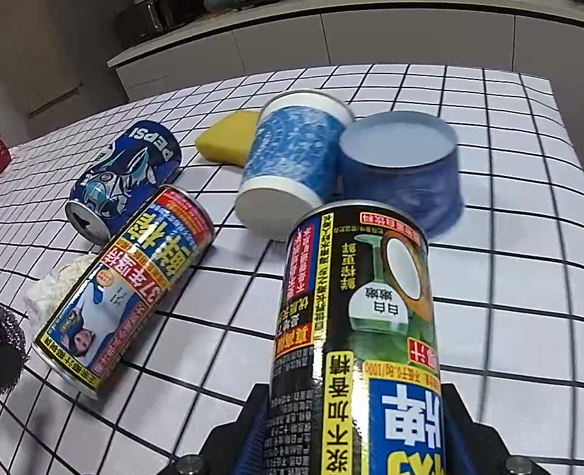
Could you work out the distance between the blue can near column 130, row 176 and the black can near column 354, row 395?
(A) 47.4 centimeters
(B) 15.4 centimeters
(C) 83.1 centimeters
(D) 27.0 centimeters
(D) 27.0 centimeters
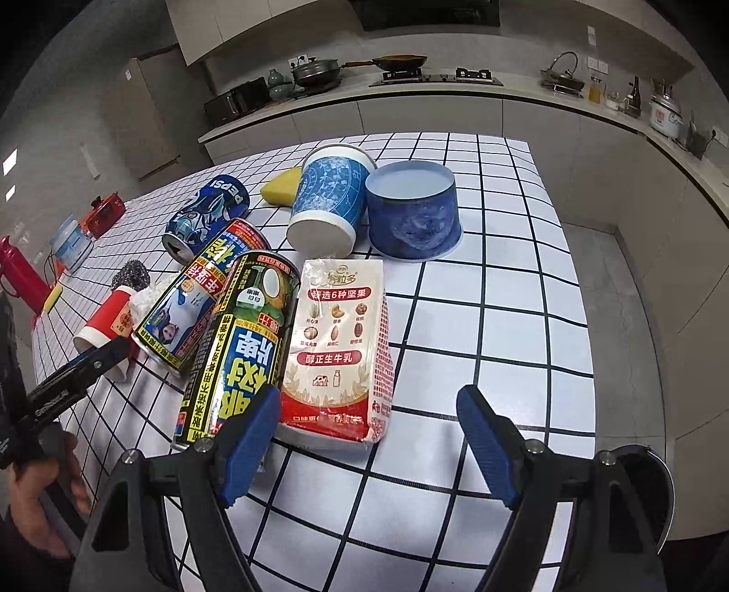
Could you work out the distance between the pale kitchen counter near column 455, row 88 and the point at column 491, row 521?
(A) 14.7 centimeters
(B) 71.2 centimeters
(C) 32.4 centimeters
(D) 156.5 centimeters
(D) 156.5 centimeters
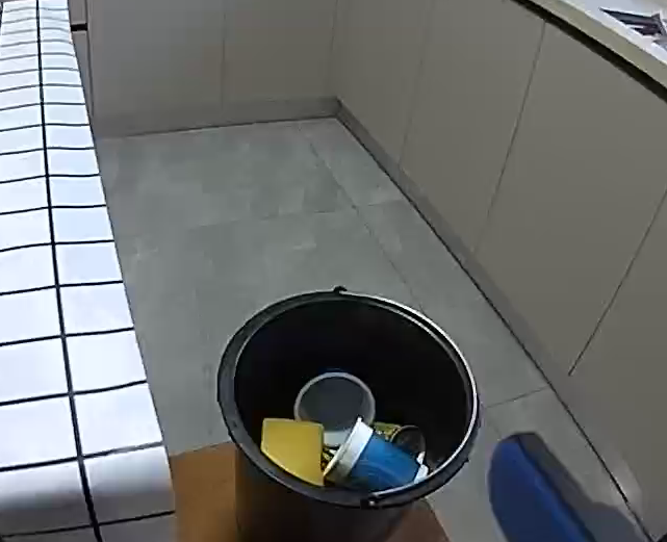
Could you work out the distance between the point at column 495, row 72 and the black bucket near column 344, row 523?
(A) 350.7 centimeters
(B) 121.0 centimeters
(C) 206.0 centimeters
(B) 121.0 centimeters
